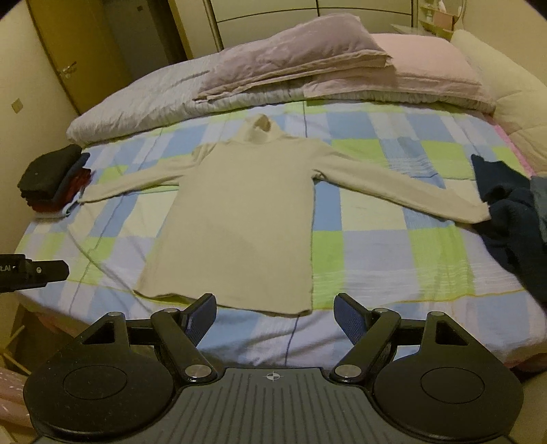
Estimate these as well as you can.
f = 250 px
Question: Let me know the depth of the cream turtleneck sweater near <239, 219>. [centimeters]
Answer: 59 cm

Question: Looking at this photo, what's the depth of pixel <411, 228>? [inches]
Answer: 20 in

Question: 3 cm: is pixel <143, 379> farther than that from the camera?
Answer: yes

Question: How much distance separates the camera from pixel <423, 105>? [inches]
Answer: 30 in

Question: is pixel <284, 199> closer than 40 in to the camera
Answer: yes

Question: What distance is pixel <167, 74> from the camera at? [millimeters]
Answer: 1130 mm

